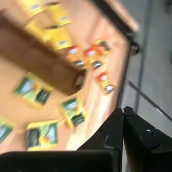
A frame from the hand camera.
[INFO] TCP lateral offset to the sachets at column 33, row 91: 20 cm left
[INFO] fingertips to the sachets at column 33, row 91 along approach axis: 28 cm
